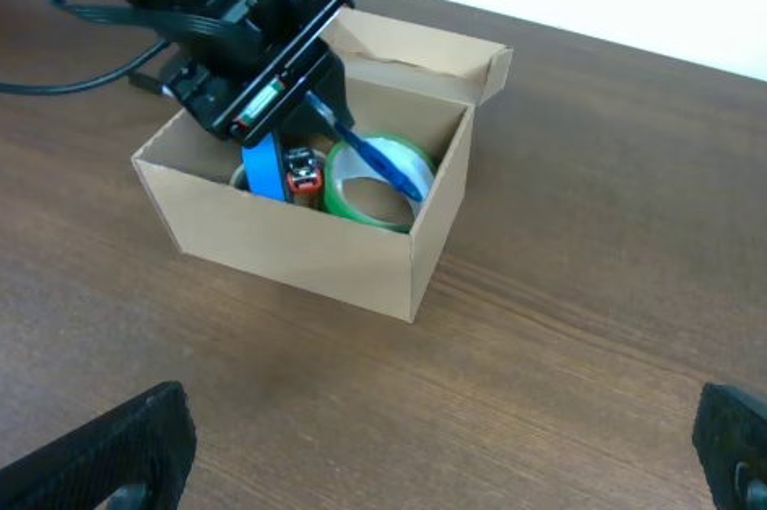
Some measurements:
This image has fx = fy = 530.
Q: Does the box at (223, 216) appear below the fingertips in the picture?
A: no
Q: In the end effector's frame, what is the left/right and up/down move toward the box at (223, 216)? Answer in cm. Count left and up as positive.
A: [+15, -7]
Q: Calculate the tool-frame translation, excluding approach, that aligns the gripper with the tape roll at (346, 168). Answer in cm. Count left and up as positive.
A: [+8, -6]
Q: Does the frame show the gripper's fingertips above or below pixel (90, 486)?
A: above
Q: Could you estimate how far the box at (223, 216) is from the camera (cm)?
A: 35
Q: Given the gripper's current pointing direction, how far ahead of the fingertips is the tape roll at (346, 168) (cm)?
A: 31
